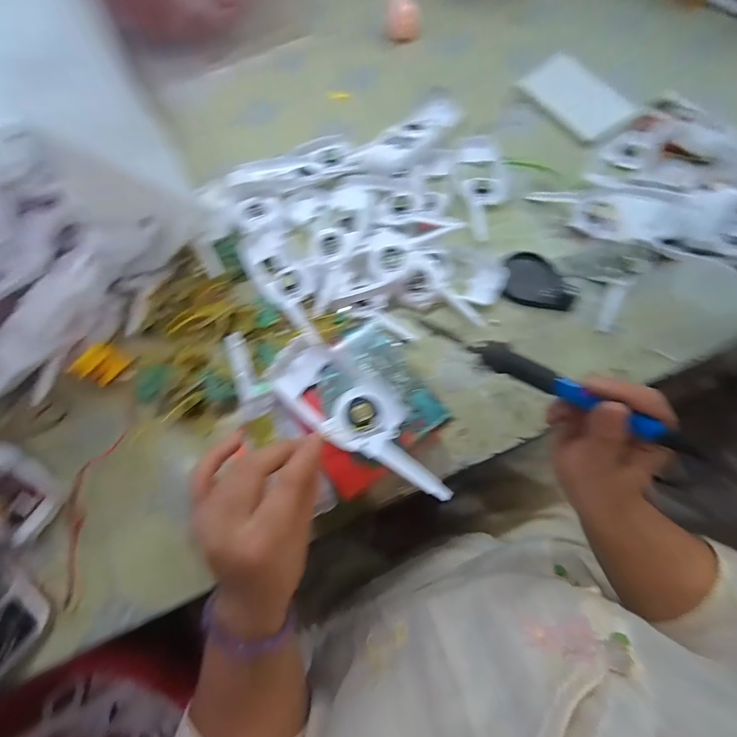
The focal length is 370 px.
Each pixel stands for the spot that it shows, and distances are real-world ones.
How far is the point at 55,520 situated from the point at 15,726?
1.153ft

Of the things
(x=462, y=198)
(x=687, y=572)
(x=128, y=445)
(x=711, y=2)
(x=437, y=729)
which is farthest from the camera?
(x=711, y=2)

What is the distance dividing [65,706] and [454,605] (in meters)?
0.60

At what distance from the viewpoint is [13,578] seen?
35.1cm

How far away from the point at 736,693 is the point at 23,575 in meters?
0.55

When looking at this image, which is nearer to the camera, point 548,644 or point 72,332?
point 548,644

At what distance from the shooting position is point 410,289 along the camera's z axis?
42.6cm

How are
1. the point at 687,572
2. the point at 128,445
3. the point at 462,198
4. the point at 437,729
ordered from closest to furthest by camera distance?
the point at 437,729, the point at 687,572, the point at 128,445, the point at 462,198

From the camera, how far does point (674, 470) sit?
0.77 m

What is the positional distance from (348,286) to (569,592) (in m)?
0.35

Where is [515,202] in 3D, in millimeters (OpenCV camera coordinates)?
(189, -213, 472)

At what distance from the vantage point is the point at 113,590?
349mm

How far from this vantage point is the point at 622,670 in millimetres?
212

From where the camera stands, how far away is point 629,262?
41.1 cm

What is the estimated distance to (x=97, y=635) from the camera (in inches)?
13.19

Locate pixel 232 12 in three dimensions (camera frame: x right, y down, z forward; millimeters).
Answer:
(-205, -537, 553)

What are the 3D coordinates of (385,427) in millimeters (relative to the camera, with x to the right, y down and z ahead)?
(13, 46, 289)

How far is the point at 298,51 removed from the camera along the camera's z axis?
22.82 inches

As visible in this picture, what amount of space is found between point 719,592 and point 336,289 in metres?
0.42

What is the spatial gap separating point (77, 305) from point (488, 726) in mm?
523

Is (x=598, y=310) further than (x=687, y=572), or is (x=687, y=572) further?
(x=598, y=310)

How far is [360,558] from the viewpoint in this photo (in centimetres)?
52.0

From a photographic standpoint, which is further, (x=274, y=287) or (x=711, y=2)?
(x=711, y=2)
